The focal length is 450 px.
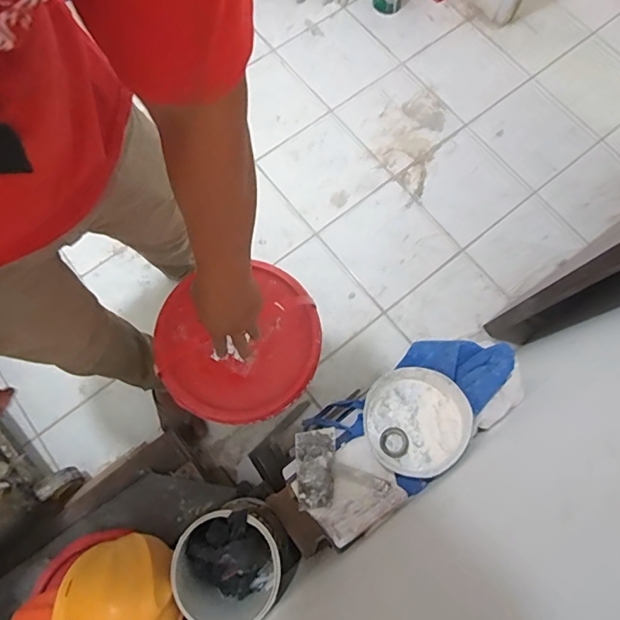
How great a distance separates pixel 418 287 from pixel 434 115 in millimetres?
579

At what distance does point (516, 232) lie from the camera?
1369mm

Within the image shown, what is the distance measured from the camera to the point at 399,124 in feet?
4.631

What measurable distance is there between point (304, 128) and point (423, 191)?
418mm

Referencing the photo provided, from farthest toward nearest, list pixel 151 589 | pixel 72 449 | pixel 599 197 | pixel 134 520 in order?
1. pixel 599 197
2. pixel 72 449
3. pixel 134 520
4. pixel 151 589

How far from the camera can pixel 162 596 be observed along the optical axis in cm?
75.1

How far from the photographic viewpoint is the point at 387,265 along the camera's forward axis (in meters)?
1.304

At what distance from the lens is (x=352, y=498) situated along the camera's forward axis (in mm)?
753

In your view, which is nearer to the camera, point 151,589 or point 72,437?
point 151,589

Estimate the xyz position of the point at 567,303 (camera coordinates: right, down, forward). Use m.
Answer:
(0.608, -0.016, 1.057)

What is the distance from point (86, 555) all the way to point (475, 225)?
1248 mm

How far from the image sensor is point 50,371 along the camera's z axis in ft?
3.902

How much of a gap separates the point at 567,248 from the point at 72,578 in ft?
4.708

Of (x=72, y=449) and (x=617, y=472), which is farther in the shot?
(x=72, y=449)

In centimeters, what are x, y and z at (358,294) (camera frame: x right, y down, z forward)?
(13.7, -4.3, 127.2)

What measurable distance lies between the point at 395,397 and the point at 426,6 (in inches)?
58.61

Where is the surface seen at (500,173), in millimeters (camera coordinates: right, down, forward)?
(600, -429, 1400)

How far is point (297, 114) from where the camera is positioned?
4.600ft

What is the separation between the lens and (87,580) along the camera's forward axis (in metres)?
0.763

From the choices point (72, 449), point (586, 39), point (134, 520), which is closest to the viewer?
point (134, 520)

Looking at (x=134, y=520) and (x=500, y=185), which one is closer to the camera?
(x=134, y=520)

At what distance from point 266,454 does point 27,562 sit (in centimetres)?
54.6

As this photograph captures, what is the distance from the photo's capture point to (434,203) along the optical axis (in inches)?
53.38
